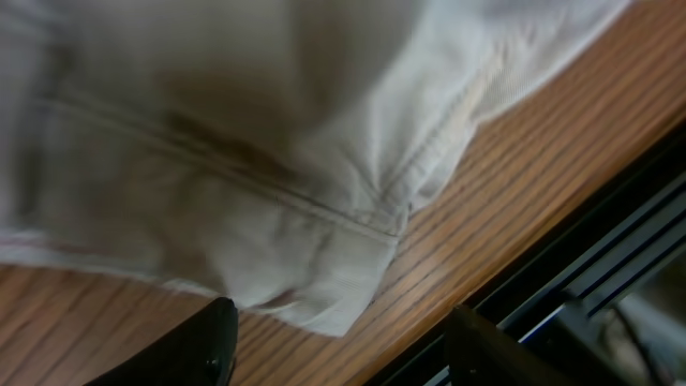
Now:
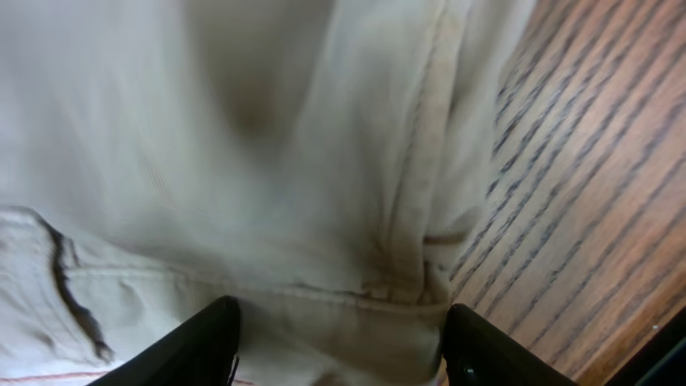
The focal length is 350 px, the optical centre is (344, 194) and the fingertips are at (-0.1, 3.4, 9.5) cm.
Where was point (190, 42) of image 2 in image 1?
out of view
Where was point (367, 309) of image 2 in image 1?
[350, 229]
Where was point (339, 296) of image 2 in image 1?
[334, 214]
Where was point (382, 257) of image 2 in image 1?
[379, 193]
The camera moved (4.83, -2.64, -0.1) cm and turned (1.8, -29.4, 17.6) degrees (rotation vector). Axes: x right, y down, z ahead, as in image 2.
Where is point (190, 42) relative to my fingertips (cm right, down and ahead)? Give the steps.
Same point in image 1: out of view, so can't triangulate
Depth ≈ 7.6 cm
Right of the camera = (x − centre x) × depth / focal length = (190 − 344) × 7.6 / 350 = -3.3 cm
Down from the camera = (y − centre y) × depth / focal length = (42 − 194) × 7.6 / 350 = -3.3 cm
Offset = (right, down, depth) − fingertips = (-3.3, -3.3, 7.6) − (-0.1, 3.4, 9.5) = (-3.2, -6.7, -1.9) cm
Between the fingers? no
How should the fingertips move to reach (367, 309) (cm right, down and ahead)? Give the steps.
Same point in image 1: (350, 229)
Lens distortion: small
Without the rotation = (350, 229) rotated by (-1.8, 29.4, -17.6) degrees = (561, 212)
Shift in x = 561 − 367 = 194 px
Pixels from centre = 561 − 344 = 217 px
Depth = (focal length × move right − pixels from centre × move ahead) / shift = (350 × 4.83 − 217 × (-0.1)) / 194 = (1690.5 − (-21.7)) / 194 = 1712.2 / 194 = 8.8 cm
Right of the camera = (x − centre x) × depth / focal length = (367 − 344) × 8.8 / 350 = 0.6 cm
Down from the camera = (y − centre y) × depth / focal length = (309 − 194) × 8.8 / 350 = 2.9 cm
Offset = (right, down, depth) − fingertips = (0.6, 2.9, 8.8) − (-0.1, 3.4, 9.5) = (0.7, -0.5, -0.7) cm
Between the fingers? yes
